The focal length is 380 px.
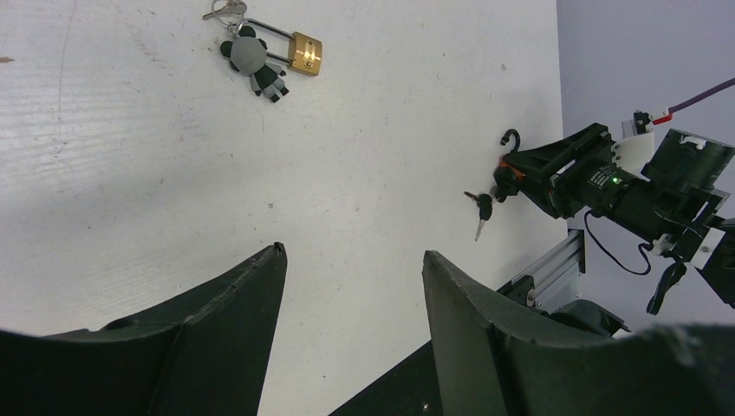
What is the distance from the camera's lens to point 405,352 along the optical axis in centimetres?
44.1

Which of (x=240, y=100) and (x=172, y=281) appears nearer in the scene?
(x=172, y=281)

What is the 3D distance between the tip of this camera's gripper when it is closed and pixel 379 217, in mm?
250

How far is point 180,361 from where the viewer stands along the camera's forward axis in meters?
0.069

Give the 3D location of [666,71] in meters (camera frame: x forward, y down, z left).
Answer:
(0.572, -0.218, -0.466)

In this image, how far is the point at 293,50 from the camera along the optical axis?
0.310 m

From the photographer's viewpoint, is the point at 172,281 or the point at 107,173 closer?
the point at 107,173

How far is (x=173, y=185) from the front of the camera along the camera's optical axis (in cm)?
26.9

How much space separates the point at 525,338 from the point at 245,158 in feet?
0.905

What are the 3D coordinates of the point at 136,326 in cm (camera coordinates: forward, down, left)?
(7.2, 2.2, 4.4)

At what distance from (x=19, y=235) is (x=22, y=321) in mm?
52

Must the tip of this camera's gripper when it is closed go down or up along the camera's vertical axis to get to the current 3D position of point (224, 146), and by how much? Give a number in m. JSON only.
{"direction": "up", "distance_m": 0.069}

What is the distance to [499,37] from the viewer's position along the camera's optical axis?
0.515m

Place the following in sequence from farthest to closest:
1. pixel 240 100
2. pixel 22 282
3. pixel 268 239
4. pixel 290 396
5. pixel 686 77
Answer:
pixel 686 77, pixel 290 396, pixel 268 239, pixel 240 100, pixel 22 282

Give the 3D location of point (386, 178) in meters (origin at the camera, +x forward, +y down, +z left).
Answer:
(0.400, -0.037, -0.022)

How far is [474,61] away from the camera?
483mm

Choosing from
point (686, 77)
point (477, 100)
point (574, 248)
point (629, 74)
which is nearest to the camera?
point (477, 100)

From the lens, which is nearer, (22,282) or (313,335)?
(22,282)

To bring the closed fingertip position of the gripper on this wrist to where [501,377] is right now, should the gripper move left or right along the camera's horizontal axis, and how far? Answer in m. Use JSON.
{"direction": "right", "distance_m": 0.028}

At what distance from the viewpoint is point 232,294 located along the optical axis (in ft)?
0.312

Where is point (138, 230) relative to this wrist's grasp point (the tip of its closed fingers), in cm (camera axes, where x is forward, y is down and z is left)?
(10.7, -0.4, 15.2)

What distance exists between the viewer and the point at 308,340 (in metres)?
0.354

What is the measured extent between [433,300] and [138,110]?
0.239m

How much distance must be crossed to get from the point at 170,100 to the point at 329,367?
277mm

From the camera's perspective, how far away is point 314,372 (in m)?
0.361

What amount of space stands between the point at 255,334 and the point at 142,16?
0.244 metres

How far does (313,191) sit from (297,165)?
2.9cm
